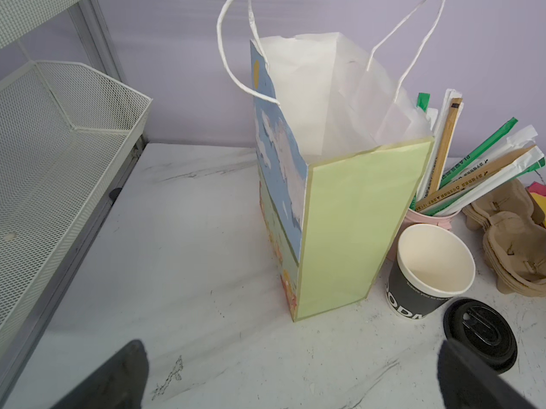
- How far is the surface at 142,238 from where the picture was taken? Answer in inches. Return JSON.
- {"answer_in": 19.4}
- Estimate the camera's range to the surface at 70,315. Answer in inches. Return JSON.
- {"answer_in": 16.5}
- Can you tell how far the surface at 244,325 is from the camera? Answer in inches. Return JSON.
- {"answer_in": 15.8}
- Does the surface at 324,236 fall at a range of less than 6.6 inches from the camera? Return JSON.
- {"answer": false}
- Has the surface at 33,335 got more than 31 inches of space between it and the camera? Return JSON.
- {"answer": false}
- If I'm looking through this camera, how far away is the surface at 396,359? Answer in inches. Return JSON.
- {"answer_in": 14.4}
